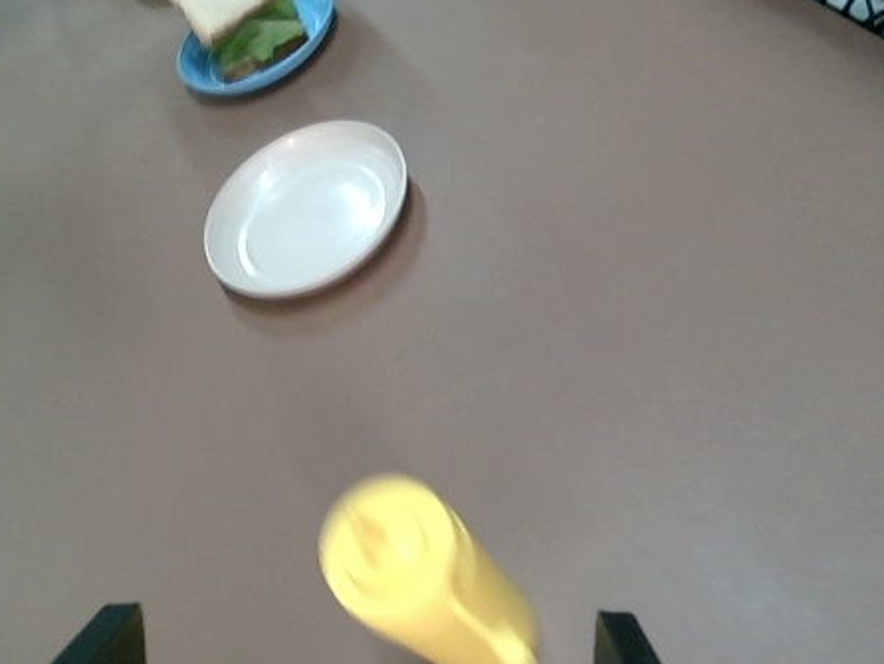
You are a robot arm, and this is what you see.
Ignoring left-right and up-down, how far ahead of the fingers along the approach axis is the yellow bottle? Measure in centimeters. 15.0cm
